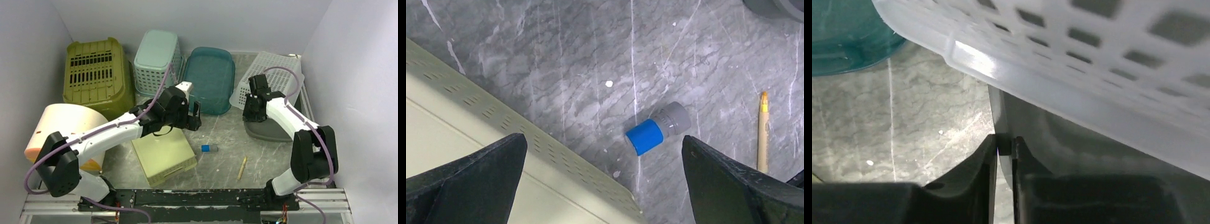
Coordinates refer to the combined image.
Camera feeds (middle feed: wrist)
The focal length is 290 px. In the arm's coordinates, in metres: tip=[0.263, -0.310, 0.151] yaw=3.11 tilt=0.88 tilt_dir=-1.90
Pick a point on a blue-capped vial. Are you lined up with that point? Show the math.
Blue-capped vial: at (657, 129)
Where the gripper would land if it went straight down: (570, 121)
Gap right in the image ≈ 0.082 m
Gap up in the image ≈ -0.007 m
Image right, in the arm's axes = (cos(yaw), sin(yaw)) = (cos(3.11), sin(3.11)) = (-1.000, 0.032)
Image up, in the arm's axes = (-sin(yaw), cos(yaw)) = (-0.032, -1.000)
Move = gap right × image right + gap up × image up = 0.082 × (-1.000, 0.032) + (-0.007) × (-0.032, -1.000) = (-0.082, 0.010) m
Goal = tip + move = (0.263, -0.310) + (-0.082, 0.010) = (0.181, -0.300) m
Length of the move = √((-0.082)² + 0.010²) = 0.083 m
Lined up (within 0.02 m)? 0.083 ≥ 0.02, so no
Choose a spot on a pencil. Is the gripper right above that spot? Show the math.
Pencil: at (761, 131)
Where the gripper would land if it went straight down: (570, 121)
Gap right in the image ≈ 0.237 m
Gap up in the image ≈ -0.019 m
Image right, in the arm's axes = (cos(yaw), sin(yaw)) = (cos(3.11), sin(3.11)) = (-1.000, 0.032)
Image up, in the arm's axes = (-sin(yaw), cos(yaw)) = (-0.032, -1.000)
Move = gap right × image right + gap up × image up = 0.237 × (-1.000, 0.032) + (-0.019) × (-0.032, -1.000) = (-0.236, 0.027) m
Goal = tip + move = (0.263, -0.310) + (-0.236, 0.027) = (0.027, -0.283) m
Length of the move = √((-0.236)² + 0.027²) = 0.238 m
Lined up (within 0.02 m)? 0.238 ≥ 0.02, so no
